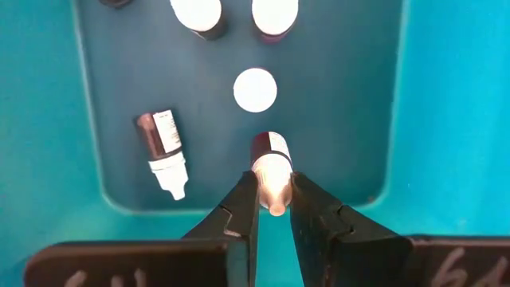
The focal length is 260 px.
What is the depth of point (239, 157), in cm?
15.0
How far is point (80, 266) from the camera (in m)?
0.034
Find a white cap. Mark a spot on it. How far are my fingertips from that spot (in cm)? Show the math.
Where the fingertips would meet: at (278, 187), depth ≈ 10.9 cm
White cap: at (275, 12), depth ≈ 9.7 cm
Forward = object depth - fingertip depth = 9.7 - 10.9 = -1.2 cm
Right of the fingertips ≈ -0.2 cm
Down from the fingertips ≈ -6.7 cm
Straight-line distance = sqrt(forward^2 + right^2 + down^2) = sqrt((-1.2)^2 + (-0.2)^2 + (-6.7)^2) = 6.8 cm
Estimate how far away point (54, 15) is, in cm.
12.2
